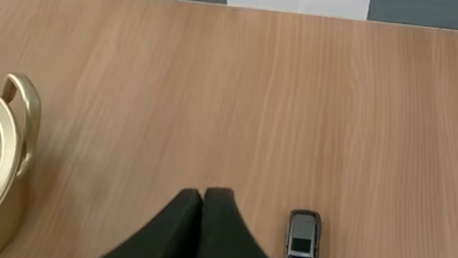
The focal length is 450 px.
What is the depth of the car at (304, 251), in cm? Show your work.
Physical size: about 2.5 cm
Edge pixels: (284, 250), (318, 252)
Size in the image = sqrt((318 - 284)^2 + (252 - 250)^2) = 34 px
Depth = focal length * physical size / size in the image = 450 * 2.5 / 34 = 33.1 cm
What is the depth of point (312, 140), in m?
0.406
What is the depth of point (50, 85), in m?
0.449
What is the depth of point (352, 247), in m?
0.351
